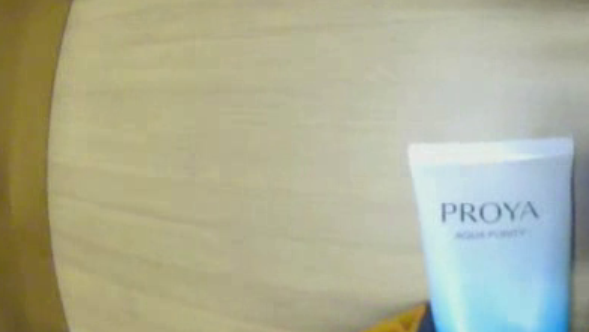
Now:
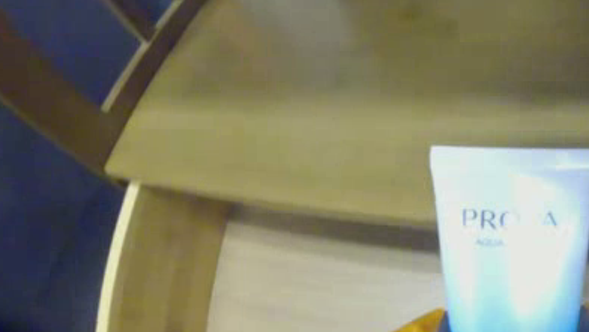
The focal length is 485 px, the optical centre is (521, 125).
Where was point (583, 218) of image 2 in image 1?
moved
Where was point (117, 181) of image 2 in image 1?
out of view
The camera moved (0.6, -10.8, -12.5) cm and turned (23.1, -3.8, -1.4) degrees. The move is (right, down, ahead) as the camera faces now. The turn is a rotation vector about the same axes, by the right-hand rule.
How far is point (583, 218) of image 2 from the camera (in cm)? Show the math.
Match in image 1: it moved, so can't triangulate
Estimated depth ≈ 11.5 cm
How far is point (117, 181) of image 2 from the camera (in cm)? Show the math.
Match in image 1: out of view, so can't triangulate
Estimated depth ≈ 22.4 cm
